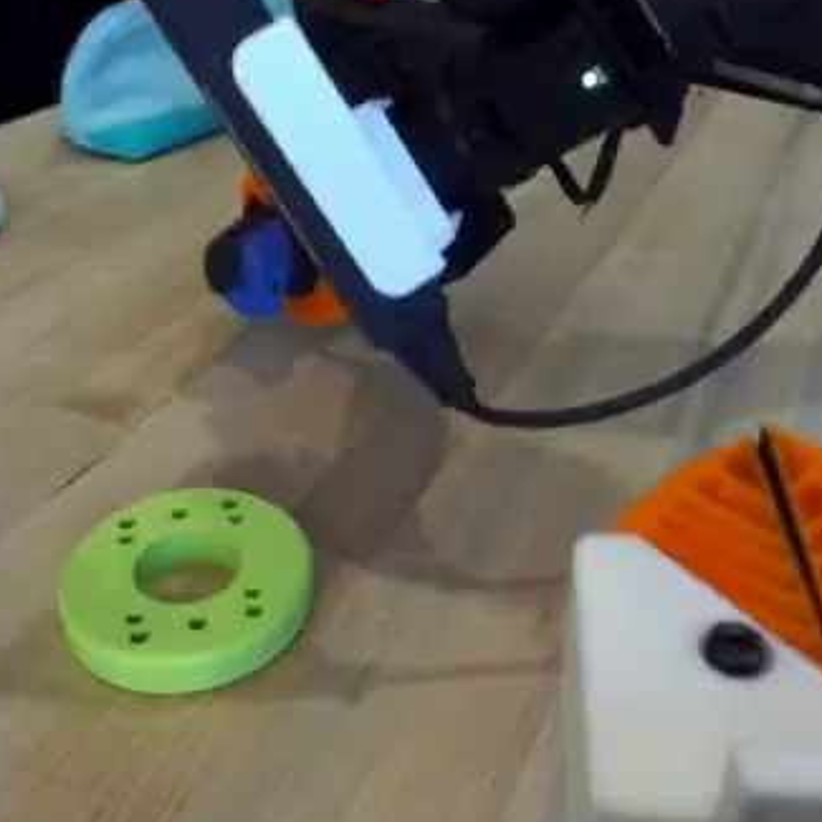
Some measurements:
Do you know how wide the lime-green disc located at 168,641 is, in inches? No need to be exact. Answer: ~3in
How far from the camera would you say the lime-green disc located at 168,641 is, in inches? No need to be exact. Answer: ~12in
